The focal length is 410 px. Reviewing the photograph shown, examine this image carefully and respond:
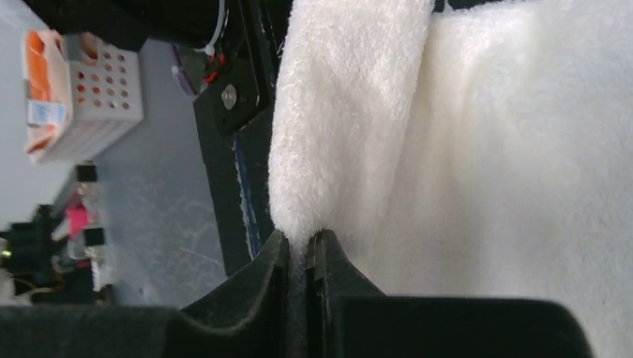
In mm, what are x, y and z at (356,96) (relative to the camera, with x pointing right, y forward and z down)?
(15, 156, -32)

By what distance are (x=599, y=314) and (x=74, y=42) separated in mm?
525

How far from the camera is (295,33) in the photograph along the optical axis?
0.514ft

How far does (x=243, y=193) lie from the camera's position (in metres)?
0.331

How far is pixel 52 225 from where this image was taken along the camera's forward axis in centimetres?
83.2

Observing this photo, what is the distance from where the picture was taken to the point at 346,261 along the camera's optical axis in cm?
10.6

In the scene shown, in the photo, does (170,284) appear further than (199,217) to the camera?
Yes

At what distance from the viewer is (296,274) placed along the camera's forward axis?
0.399 feet

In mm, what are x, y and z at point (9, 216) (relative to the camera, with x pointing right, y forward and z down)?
(-1397, 1859, 170)

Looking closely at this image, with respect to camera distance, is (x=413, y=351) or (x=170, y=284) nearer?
(x=413, y=351)

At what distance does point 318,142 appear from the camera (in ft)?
0.467

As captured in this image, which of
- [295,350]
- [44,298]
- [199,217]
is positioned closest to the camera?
[295,350]

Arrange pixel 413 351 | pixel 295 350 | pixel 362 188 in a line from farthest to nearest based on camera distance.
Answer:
pixel 362 188, pixel 295 350, pixel 413 351

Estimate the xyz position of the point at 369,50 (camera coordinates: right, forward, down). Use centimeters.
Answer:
(2.0, 15.7, -5.0)

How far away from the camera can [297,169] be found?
0.453ft

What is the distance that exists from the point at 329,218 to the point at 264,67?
20.0 cm

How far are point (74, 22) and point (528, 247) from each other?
296mm

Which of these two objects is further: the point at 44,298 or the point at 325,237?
the point at 44,298

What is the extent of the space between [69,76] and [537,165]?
1.559ft

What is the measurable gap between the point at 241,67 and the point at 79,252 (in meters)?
0.530

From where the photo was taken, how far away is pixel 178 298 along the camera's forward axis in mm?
443

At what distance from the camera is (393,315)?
0.108 feet

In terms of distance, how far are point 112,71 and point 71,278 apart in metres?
0.537
